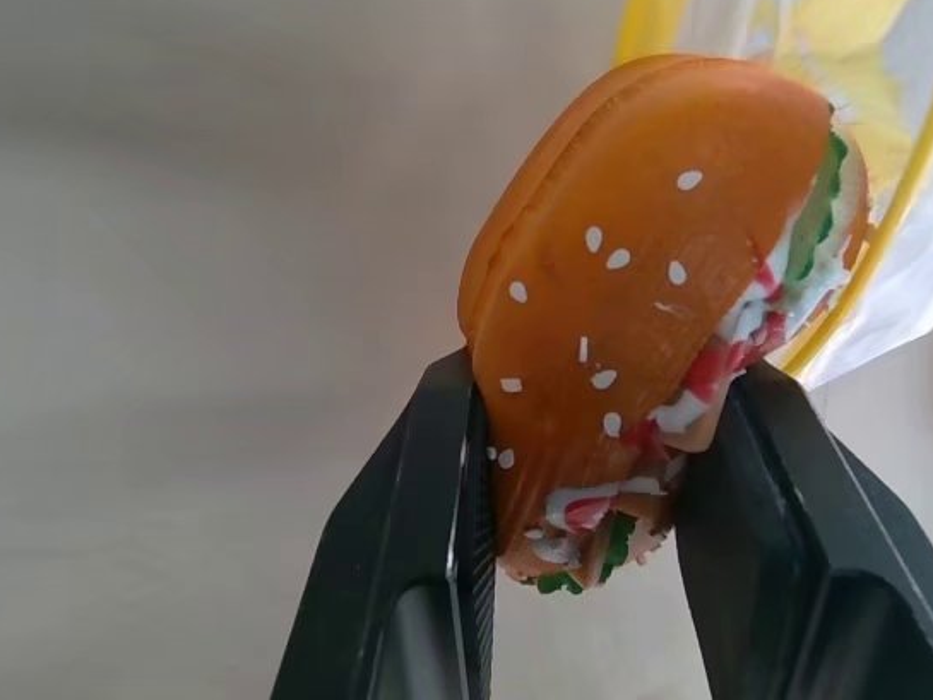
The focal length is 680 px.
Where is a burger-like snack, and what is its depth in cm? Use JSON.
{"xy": [682, 221], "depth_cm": 6.2}
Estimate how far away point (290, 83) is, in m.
0.10
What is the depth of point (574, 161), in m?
0.07
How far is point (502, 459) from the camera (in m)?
0.07
